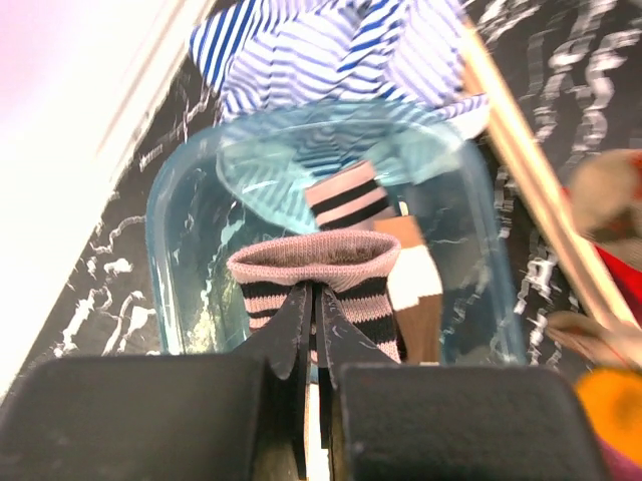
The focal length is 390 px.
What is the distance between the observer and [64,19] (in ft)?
0.987

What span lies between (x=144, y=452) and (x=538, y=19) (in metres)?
0.496

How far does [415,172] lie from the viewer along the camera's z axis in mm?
345

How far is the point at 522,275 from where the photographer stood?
37.3 cm

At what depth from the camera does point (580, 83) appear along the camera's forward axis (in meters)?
0.392

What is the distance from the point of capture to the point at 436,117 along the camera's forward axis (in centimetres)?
30.6

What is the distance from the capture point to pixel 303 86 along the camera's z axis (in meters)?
0.277

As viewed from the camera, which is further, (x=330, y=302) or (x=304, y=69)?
(x=304, y=69)

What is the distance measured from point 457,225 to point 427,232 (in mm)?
30

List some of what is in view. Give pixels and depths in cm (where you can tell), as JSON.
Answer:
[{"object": "clear blue tub", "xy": [171, 251]}, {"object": "sock", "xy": [316, 256], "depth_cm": 14.6}]

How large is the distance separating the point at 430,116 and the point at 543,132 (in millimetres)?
157

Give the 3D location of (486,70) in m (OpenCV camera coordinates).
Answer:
(0.142, -0.151, 0.337)

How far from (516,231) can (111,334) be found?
1.258ft

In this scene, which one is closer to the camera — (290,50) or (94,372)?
(94,372)

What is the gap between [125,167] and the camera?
1.150ft

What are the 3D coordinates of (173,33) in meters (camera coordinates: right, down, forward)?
(-0.142, -0.200, 0.367)

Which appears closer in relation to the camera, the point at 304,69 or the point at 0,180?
the point at 304,69

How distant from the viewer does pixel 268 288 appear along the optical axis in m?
0.144
